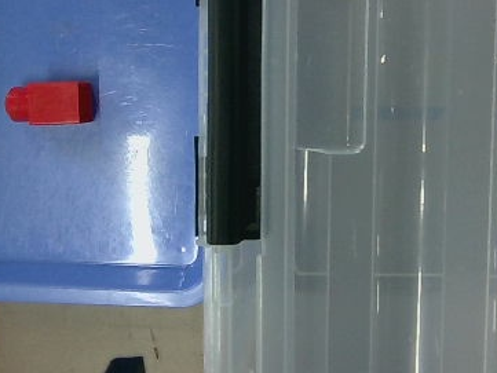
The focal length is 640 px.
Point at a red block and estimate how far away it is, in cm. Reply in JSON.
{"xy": [41, 103], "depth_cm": 46.2}
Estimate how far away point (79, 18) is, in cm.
49.2
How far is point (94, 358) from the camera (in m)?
0.509
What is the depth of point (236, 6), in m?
0.320
